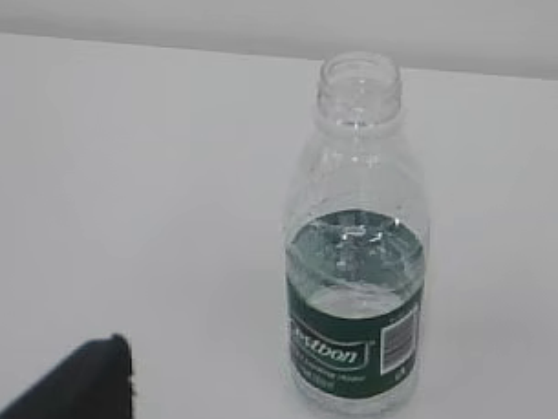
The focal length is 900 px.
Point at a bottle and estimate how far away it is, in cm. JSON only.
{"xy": [355, 213], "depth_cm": 32.6}
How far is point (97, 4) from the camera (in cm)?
63.7
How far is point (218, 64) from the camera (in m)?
0.614
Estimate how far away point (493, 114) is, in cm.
58.0
